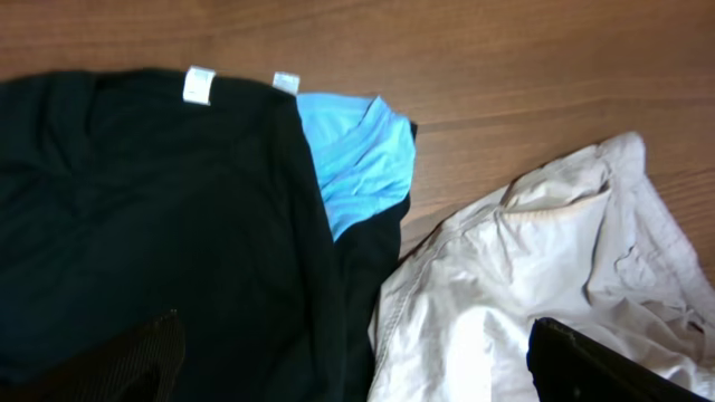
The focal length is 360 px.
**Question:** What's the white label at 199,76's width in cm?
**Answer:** approximately 2.6 centimeters

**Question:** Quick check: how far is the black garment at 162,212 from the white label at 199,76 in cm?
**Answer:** approximately 14.1 centimeters

